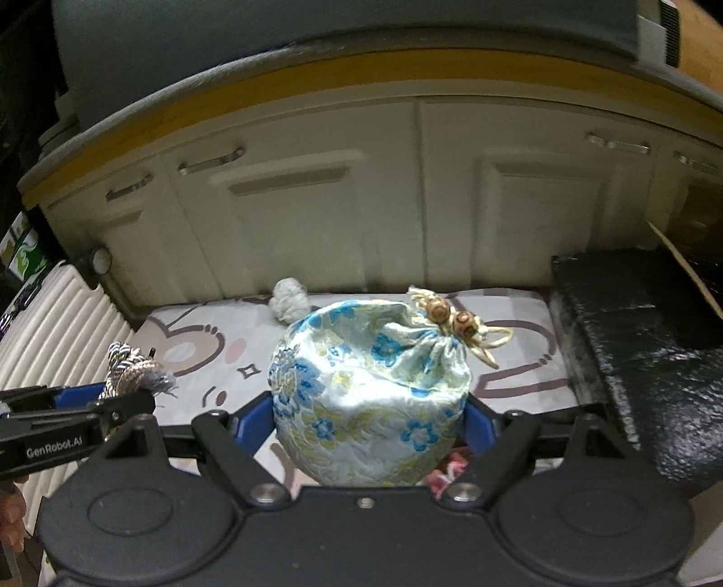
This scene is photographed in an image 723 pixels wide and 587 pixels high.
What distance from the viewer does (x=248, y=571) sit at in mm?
37

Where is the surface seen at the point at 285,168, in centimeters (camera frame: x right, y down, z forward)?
(-10.5, -18.6, 38.5)

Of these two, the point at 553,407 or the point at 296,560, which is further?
the point at 553,407

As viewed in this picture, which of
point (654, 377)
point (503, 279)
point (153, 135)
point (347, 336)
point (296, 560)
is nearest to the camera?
point (296, 560)

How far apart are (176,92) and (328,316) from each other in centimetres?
35.6

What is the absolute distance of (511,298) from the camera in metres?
0.48

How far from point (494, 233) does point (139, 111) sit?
493mm

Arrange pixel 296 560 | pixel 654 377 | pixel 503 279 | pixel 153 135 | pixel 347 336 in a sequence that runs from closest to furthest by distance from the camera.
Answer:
pixel 296 560
pixel 347 336
pixel 654 377
pixel 153 135
pixel 503 279

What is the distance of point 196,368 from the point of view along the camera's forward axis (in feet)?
1.49

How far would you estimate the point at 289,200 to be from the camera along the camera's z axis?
419mm

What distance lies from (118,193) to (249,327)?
31.6 cm

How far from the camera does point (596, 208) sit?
376 millimetres

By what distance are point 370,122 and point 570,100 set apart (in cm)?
23.5

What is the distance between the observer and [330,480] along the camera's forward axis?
10.9 cm

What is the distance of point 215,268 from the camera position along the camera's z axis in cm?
51.4

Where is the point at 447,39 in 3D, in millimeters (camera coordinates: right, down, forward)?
(73, -260, 230)

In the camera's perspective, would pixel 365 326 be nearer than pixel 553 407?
Yes

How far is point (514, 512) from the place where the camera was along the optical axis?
1.91 inches

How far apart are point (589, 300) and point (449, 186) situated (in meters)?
0.23

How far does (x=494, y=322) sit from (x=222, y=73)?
46.1 centimetres

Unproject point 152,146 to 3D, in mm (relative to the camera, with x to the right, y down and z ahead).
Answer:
(-290, -228, 339)

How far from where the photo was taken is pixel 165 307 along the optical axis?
577 millimetres

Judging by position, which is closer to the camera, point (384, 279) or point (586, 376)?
point (586, 376)
